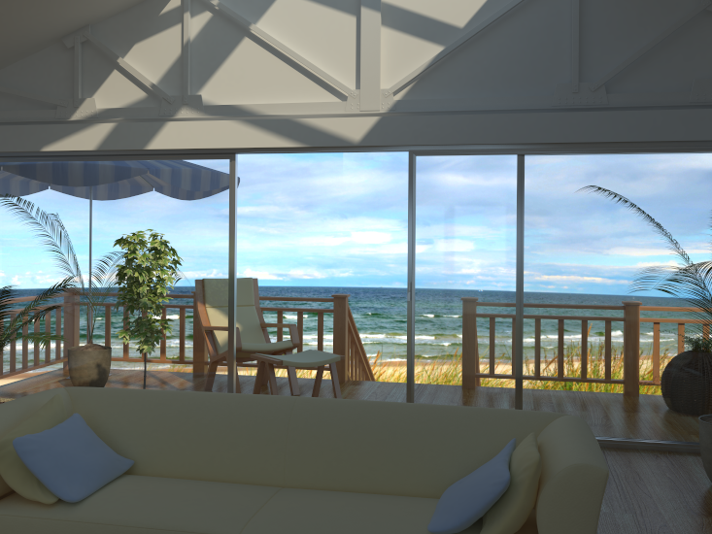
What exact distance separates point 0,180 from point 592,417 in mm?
4720

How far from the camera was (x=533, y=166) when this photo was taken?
584 cm

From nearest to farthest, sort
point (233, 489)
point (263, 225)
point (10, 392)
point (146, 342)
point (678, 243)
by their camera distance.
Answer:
point (233, 489) < point (678, 243) < point (146, 342) < point (10, 392) < point (263, 225)

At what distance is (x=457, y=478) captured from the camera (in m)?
3.48

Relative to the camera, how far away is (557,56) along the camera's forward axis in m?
5.82

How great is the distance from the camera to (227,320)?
248 inches

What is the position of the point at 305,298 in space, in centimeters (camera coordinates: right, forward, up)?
(-48, 820, -30)

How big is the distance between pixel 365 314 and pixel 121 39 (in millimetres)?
7058

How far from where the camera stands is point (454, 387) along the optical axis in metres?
5.98

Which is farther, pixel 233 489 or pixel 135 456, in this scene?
pixel 135 456

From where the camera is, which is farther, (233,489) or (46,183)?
(46,183)

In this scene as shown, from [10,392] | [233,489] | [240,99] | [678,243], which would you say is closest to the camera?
[233,489]

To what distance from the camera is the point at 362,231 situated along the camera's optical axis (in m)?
12.7

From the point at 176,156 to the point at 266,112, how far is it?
776 millimetres

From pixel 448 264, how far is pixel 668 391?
5.35 feet

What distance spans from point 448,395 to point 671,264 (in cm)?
170

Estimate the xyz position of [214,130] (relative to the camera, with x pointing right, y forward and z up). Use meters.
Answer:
(-1.02, 6.15, 0.99)

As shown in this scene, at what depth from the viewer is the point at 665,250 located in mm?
5712

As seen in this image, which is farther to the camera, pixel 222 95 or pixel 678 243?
pixel 222 95

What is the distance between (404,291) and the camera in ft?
41.5

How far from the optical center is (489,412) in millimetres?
3629

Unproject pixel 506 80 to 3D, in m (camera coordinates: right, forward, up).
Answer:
(1.02, 5.88, 1.27)

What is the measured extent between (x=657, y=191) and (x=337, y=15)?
248 cm
